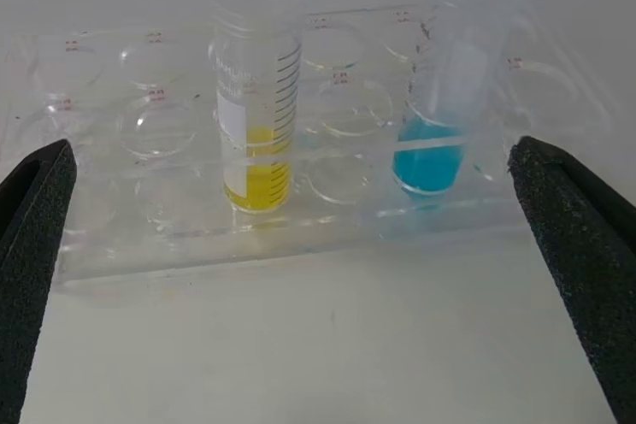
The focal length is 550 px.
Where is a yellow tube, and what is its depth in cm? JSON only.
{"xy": [258, 92], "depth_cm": 18.6}
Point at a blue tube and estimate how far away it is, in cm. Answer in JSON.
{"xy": [445, 92], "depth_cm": 20.2}
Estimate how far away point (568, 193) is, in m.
0.100
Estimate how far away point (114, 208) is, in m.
0.271
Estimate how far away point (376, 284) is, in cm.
25.0
